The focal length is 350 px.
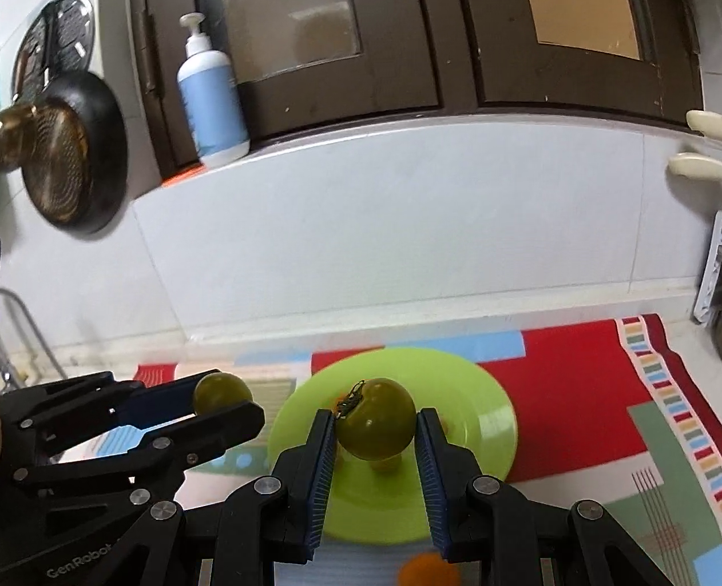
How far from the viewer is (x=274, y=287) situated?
0.390m

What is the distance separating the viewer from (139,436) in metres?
0.341

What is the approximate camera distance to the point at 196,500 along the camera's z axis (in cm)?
25.8

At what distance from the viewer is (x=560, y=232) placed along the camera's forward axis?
1.066ft

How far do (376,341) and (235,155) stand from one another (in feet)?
0.840

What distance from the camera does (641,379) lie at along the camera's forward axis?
27.5 cm

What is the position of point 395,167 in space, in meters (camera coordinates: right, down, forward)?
(0.031, -0.118, 0.315)

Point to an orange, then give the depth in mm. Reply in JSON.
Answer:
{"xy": [427, 581], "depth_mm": 150}

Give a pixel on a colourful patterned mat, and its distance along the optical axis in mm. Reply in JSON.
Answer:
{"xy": [588, 429], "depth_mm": 248}

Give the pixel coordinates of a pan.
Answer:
(66,153)

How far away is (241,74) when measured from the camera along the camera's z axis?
0.347 m

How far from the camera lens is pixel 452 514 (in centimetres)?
6.8

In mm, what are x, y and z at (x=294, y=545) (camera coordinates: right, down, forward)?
(-15, 54, 61)

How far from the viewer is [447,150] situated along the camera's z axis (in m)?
0.302

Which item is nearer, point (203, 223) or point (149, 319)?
point (203, 223)

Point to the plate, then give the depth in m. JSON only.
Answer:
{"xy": [485, 399], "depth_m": 0.292}

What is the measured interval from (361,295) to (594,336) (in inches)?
10.64

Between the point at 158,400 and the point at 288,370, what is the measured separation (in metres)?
0.258

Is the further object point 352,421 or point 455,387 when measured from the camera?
point 455,387

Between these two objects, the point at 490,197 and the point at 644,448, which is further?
the point at 490,197

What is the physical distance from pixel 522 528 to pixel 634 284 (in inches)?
16.38
